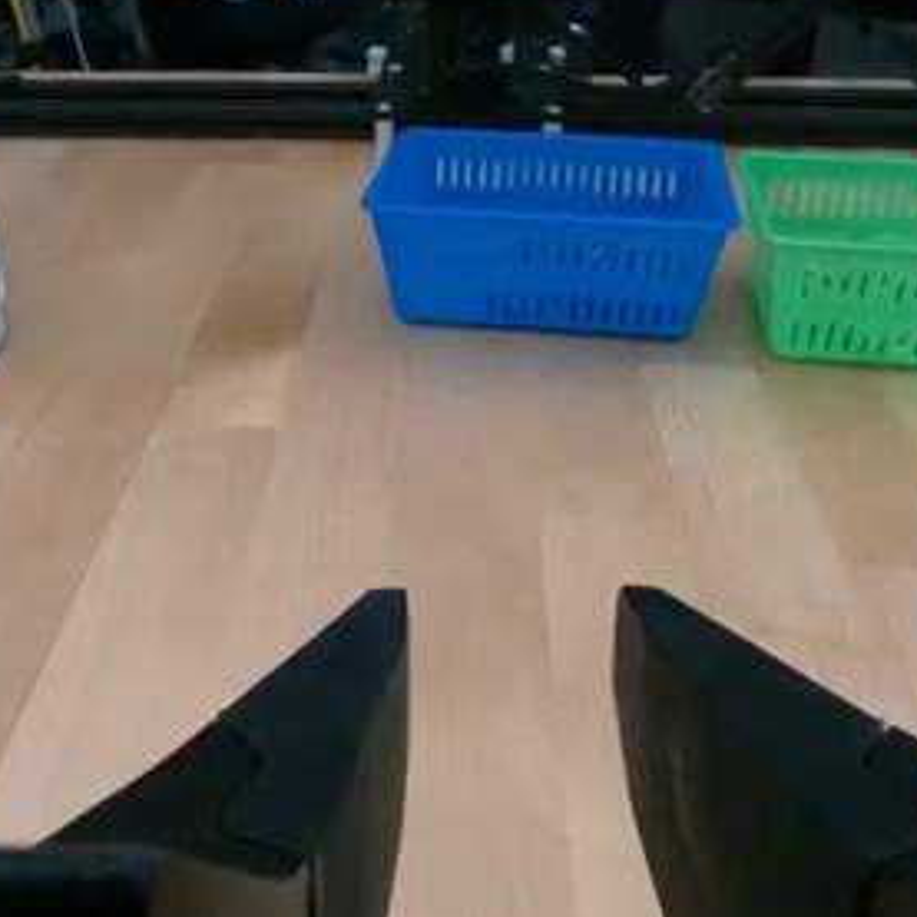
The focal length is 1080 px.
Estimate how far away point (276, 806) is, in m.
0.063
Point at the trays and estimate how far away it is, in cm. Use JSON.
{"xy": [547, 226], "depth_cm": 42.6}
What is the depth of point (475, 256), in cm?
44.2
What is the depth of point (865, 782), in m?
0.067
